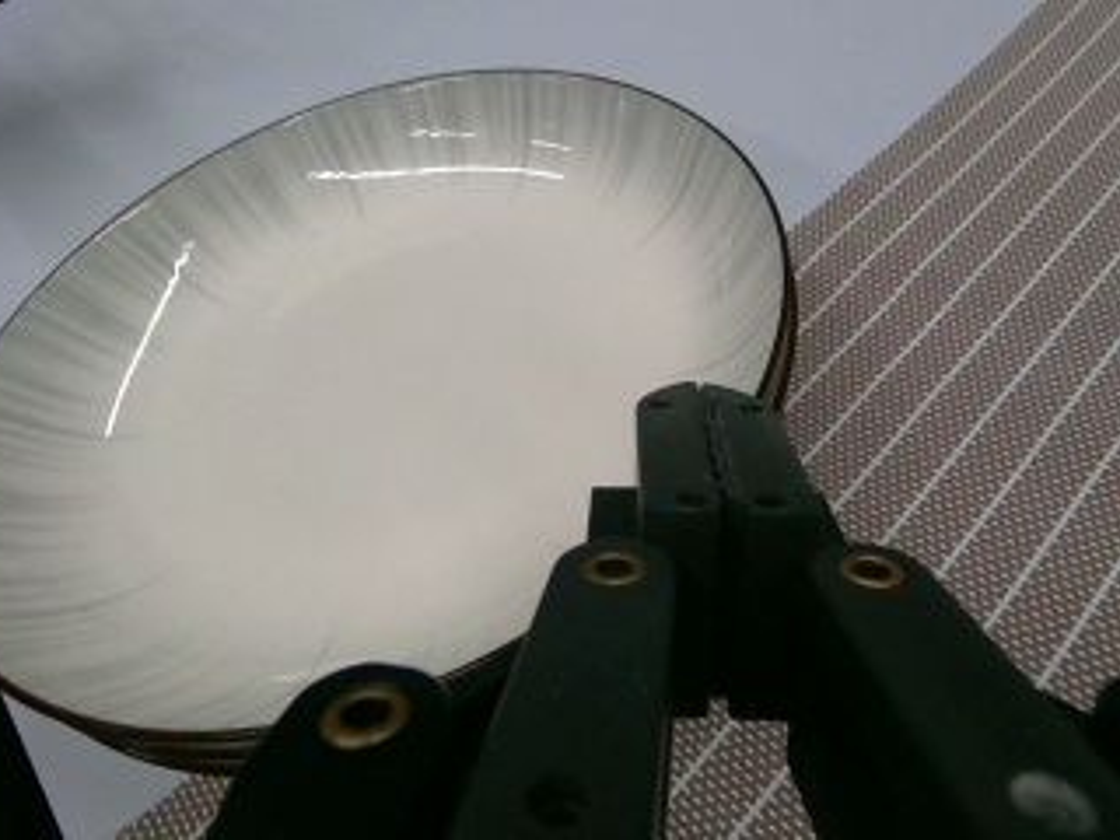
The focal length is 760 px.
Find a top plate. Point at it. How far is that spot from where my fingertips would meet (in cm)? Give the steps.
Where the fingertips would meet: pixel (692, 463), depth ~ 11.2 cm
Top plate: pixel (292, 428), depth ~ 20.3 cm
Ahead = object depth - fingertip depth = 20.3 - 11.2 = 9.1 cm
Right of the fingertips ~ -10.0 cm
Down from the fingertips ~ -0.4 cm
Straight-line distance = sqrt(ahead**2 + right**2 + down**2) = sqrt(9.1**2 + (-10.0)**2 + (-0.4)**2) = 13.5 cm
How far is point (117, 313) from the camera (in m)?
0.209
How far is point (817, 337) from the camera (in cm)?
20.0
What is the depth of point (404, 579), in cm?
17.3
